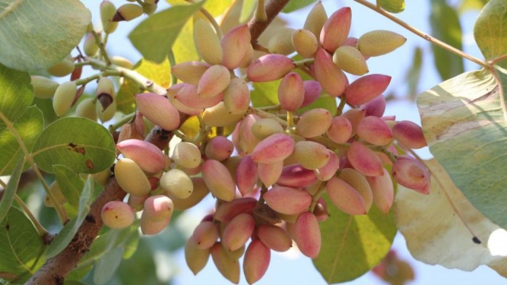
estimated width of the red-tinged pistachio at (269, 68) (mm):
11
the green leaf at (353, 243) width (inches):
1.7
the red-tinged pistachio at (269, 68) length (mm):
20
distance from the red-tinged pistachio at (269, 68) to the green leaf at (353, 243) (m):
0.145
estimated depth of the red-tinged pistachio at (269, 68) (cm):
46.2
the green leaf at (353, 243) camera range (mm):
573
